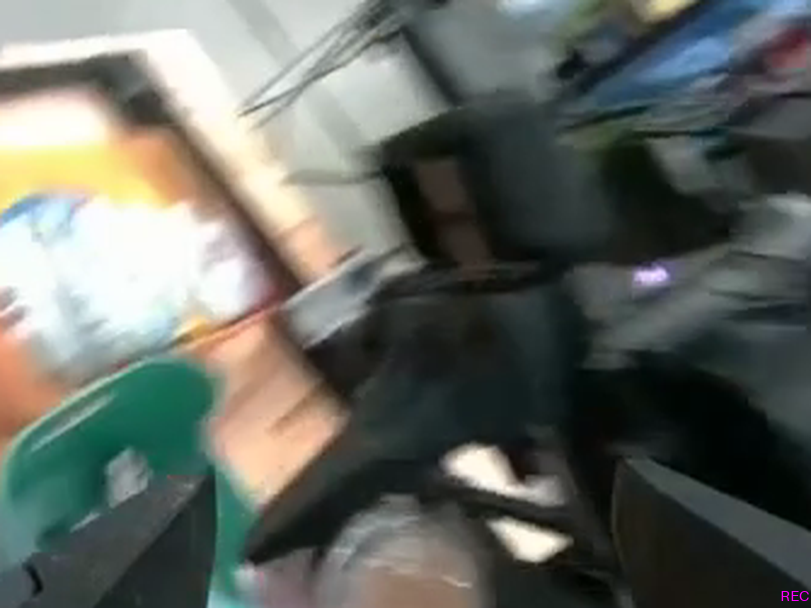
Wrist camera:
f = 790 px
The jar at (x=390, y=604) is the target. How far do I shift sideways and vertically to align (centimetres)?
left: 0.2 cm and down: 4.6 cm
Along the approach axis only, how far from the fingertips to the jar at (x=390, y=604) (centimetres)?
3.6 cm
